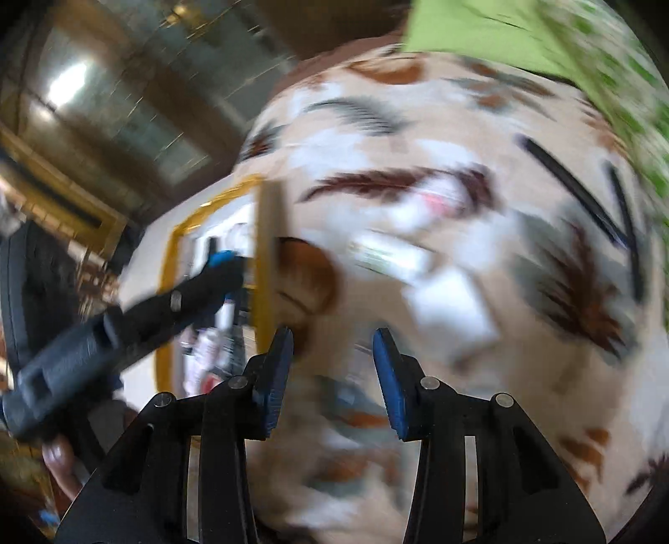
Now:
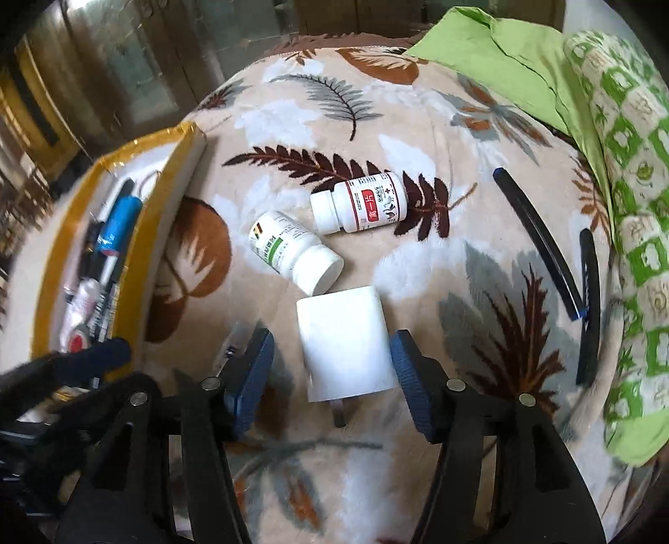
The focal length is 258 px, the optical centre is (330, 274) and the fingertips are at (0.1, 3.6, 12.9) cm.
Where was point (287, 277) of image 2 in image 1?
[393, 277]
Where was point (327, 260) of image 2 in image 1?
[418, 255]
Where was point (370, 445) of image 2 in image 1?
[488, 388]
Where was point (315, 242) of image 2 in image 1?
[405, 245]
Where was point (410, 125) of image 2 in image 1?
[439, 122]
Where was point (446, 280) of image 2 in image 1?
[511, 246]
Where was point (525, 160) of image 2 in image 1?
[542, 120]
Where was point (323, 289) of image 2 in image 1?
[423, 278]
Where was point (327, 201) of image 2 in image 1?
[401, 210]
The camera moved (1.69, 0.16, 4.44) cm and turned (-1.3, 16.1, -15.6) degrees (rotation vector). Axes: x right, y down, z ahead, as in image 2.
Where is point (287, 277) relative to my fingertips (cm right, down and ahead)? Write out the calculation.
In image 1: (393, 277)
Lens distortion: small
With the camera's turn undone = (393, 277) rotated by (1.3, -16.1, 15.6) degrees = (318, 278)
Parallax in x = 318 − 287 = 31 px
Pixels from centre = 318 − 330 = -12 px
Depth = (focal length × move right − pixels from centre × move ahead) ÷ parallax = (258 × 1.69 − (-12) × 4.44) ÷ 31 = (436.02 − (-53.28)) ÷ 31 = 489.3 ÷ 31 = 15.8 cm
Right of the camera = (x − centre x) × depth ÷ focal length = (287 − 330) × 15.8 ÷ 258 = -2.6 cm
Down from the camera = (y − centre y) × depth ÷ focal length = (277 − 274) × 15.8 ÷ 258 = 0.2 cm
Offset = (right, down, depth) − fingertips = (-2.6, 0.2, 15.8) − (0.1, 3.6, 12.9) = (-2.7, -3.4, 2.9) cm
Between the fingers? no
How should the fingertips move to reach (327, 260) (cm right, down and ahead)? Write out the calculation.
In image 1: (418, 255)
Lens distortion: too large to triangulate
Depth by eye ≈ 14.3 cm
Right of the camera = (x − centre x) × depth ÷ focal length = (327 − 330) × 14.3 ÷ 258 = -0.2 cm
Down from the camera = (y − centre y) × depth ÷ focal length = (260 − 274) × 14.3 ÷ 258 = -0.8 cm
Offset = (right, down, depth) − fingertips = (-0.2, -0.8, 14.3) − (0.1, 3.6, 12.9) = (-0.3, -4.4, 1.4) cm
Between the fingers? no
